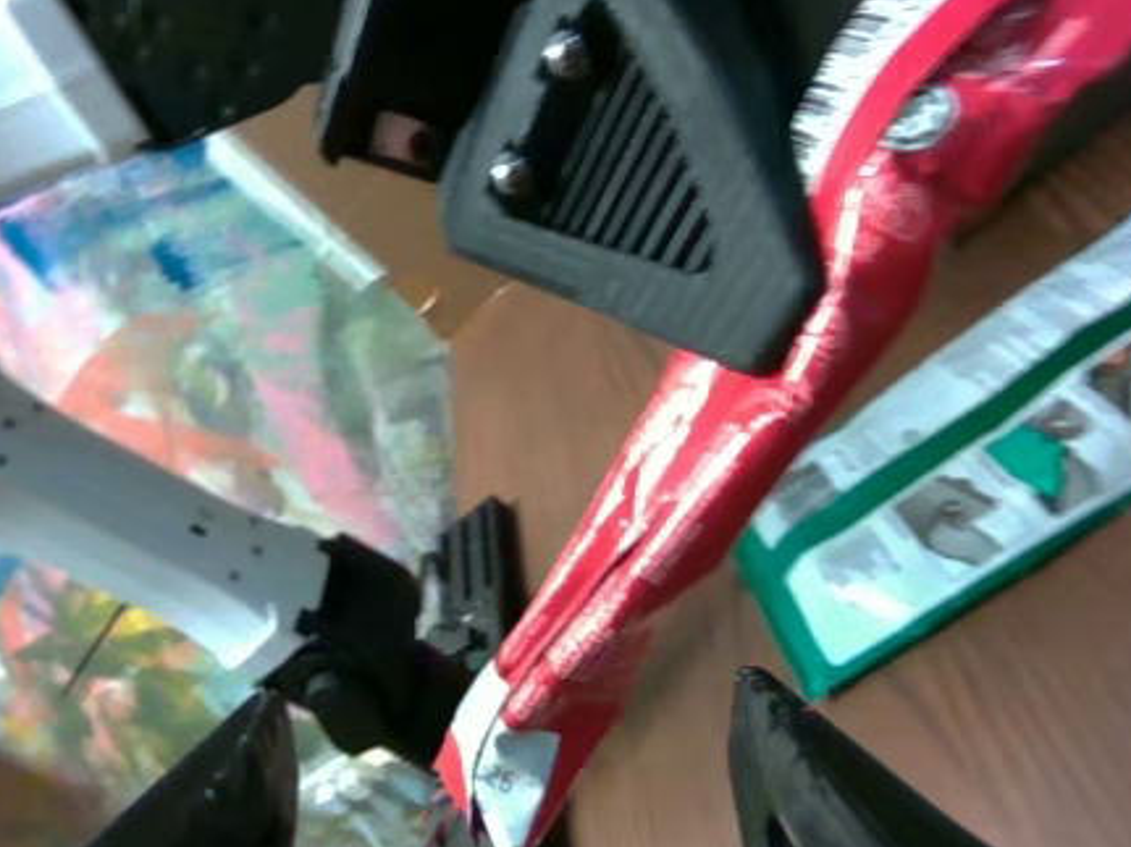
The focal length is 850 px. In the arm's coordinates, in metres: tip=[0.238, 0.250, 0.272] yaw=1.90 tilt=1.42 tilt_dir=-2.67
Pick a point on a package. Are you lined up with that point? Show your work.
Package: at (966, 51)
Where the gripper would land if it went straight down: below the image
Error right in the image ≈ 0.080 m
Error up in the image ≈ 0.038 m
Image right, in the arm's axes = (cos(yaw), sin(yaw)) = (cos(1.90), sin(1.90)) = (-0.323, 0.946)
Image up, in the arm's axes = (-sin(yaw), cos(yaw)) = (-0.946, -0.323)
Move = error right · image right + error up · image up = 0.080 · (-0.323, 0.946) + 0.038 · (-0.946, -0.323) = (-0.062, 0.063) m
Goal = tip + move = (0.238, 0.250) + (-0.062, 0.063) = (0.176, 0.313) m
Length of the move = √((-0.062)² + 0.063²) = 0.088 m
Lined up (within 0.02 m)? 0.088 ≥ 0.02, so no
